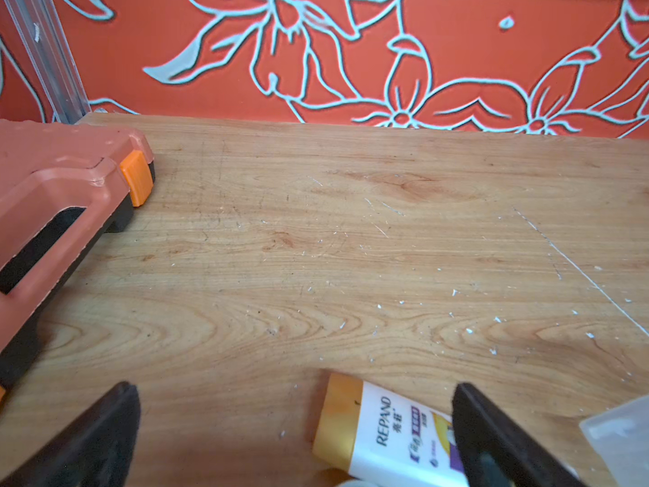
The 3D distance between the surface at (x=626, y=237) and the surface at (x=323, y=368) comes to 13.2 inches.
The camera's distance to the surface at (x=131, y=329) is greater than its distance to the surface at (x=410, y=442) by 1.7 inches.
Depth-wise, of the surface at (x=626, y=237) and the surface at (x=540, y=333), the nearer is the surface at (x=540, y=333).
From the viewpoint of this photo, the surface at (x=323, y=368) is 7.6 inches away.
Between the surface at (x=376, y=371) and the surface at (x=108, y=180), the distance is 8.9 inches.
The surface at (x=108, y=180) is at a depth of 8.4 inches.
distance from the surface at (x=131, y=329) to the surface at (x=410, y=442) is roughly 6.9 inches
